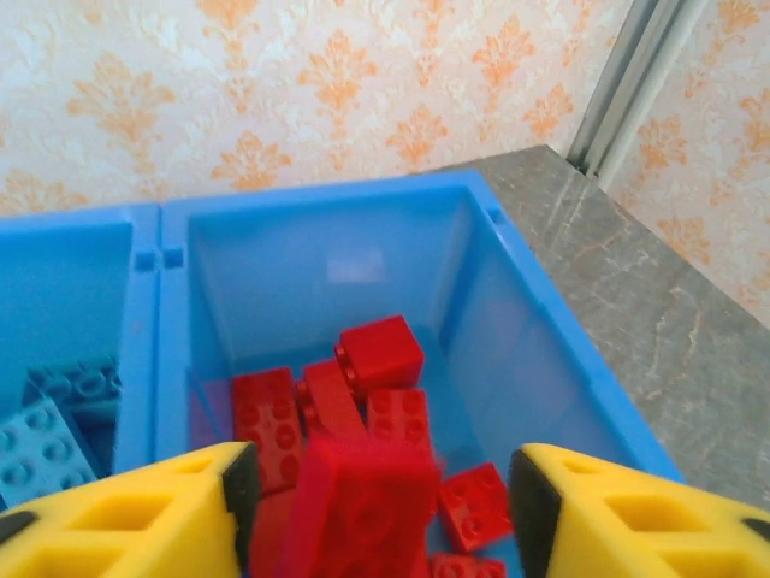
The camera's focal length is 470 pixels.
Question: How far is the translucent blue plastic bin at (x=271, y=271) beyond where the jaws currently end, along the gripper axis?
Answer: 14.5 cm ahead.

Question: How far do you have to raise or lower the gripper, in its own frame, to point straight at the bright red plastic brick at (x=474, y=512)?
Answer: Roughly 11.4 cm down.

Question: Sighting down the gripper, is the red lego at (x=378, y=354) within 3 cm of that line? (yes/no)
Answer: no

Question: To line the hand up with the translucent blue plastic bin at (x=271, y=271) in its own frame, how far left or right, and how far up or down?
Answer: Move 5.7 cm left and 2.2 cm down.

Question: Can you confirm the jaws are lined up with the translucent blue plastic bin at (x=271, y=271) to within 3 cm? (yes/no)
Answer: no

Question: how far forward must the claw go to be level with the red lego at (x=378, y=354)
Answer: Around 14.5 cm to go.

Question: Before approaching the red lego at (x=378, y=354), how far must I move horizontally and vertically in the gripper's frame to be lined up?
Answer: Move the gripper 0.4 cm left and 7.0 cm down.

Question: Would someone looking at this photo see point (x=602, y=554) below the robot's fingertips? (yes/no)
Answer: Yes.

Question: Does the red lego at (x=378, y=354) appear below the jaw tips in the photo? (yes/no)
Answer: No.

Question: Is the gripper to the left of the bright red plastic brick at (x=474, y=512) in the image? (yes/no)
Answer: yes

